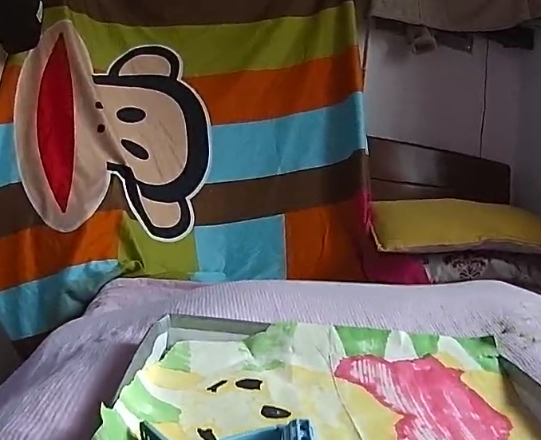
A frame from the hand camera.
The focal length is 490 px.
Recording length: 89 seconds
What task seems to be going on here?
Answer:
Unclear; possibly handling small dark pieces
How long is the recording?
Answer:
The recording is 89 seconds long.
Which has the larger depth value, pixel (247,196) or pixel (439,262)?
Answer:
Pixel (247,196).
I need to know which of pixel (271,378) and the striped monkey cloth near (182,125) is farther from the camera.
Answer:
The striped monkey cloth near (182,125).
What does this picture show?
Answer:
A painted sheet in a shallow tray or box rests on a pale purple bedspread, with a striped cloth bearing a cartoon monkey face hanging behind it.
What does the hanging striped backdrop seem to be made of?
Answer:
It seems to be made of fabric.
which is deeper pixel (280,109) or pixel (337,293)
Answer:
Pixel (280,109).
